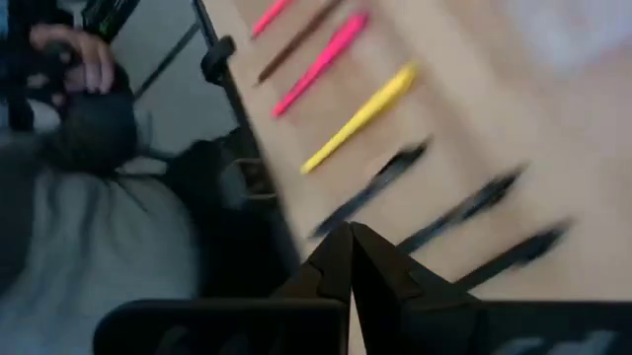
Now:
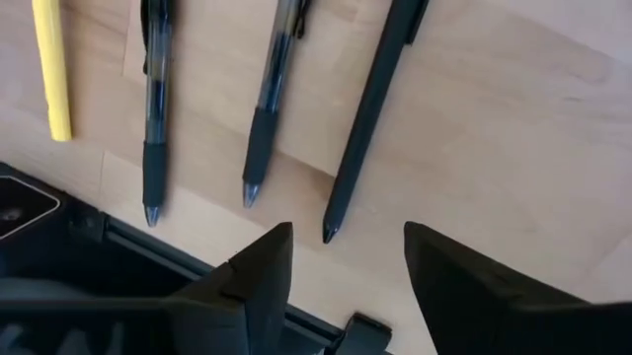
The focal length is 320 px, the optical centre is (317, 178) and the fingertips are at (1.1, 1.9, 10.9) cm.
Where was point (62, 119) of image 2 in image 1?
[313, 164]
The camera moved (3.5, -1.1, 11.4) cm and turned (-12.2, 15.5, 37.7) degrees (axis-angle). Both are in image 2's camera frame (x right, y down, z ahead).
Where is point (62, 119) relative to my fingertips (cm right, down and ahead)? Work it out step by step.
Same point in image 1: (313, 164)
Lens distortion: small
Corrected for the turn = (313, 164) rotated by (12.2, -15.5, -37.7) degrees = (197, 132)
Disparity in x = 197 - 62 = 135 px
Pixels from centre = 197 - 317 = -120 px
Depth = (focal length * move right - pixels from centre * move ahead) / disparity = (320 * 3.5 - (-120) * 11.4) / 135 = (1120 - (-1368)) / 135 = 2488 / 135 = 18.4 cm
Right of the camera ~ -14.9 cm
Down from the camera ~ -3.4 cm
Offset = (right, down, depth) - fingertips = (-14.9, -3.4, 18.4) - (1.1, 1.9, 10.9) = (-16.0, -5.3, 7.5) cm
Between the fingers? no
